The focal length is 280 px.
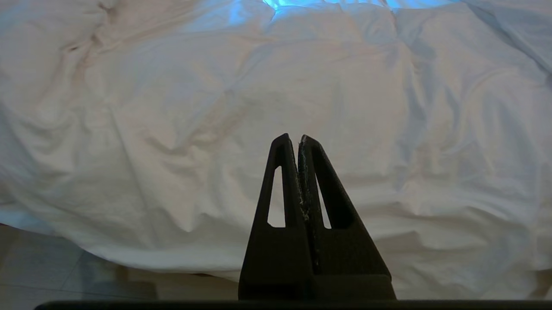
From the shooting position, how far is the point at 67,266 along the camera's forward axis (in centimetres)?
89.0

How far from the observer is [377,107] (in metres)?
0.413

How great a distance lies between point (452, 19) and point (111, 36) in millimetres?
706

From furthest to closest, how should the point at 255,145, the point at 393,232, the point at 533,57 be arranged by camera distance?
1. the point at 533,57
2. the point at 255,145
3. the point at 393,232

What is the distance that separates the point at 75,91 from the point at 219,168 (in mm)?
267

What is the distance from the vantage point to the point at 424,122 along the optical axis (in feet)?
1.302

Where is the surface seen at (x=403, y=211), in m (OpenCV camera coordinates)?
(0.169, 0.074, 0.369)

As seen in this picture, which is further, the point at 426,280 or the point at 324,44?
the point at 324,44

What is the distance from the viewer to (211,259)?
1.245 ft

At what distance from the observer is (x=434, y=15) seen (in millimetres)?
590

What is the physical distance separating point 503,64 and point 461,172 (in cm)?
22.8

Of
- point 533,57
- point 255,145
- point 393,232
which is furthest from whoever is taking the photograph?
point 533,57

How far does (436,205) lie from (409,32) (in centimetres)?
37.7

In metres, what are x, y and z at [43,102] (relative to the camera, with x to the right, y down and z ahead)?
(-0.349, -0.081, 0.413)

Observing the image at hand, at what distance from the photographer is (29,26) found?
503 mm

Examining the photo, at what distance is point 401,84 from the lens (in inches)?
17.01

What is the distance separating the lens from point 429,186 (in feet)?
1.256

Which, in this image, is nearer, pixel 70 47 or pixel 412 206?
pixel 412 206

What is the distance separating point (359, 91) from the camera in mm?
424

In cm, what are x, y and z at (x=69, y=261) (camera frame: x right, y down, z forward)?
(-67.7, 34.6, 90.0)

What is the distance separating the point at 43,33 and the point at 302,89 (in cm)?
48.0

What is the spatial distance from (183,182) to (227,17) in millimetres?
442

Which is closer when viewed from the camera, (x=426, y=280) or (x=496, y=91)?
(x=426, y=280)
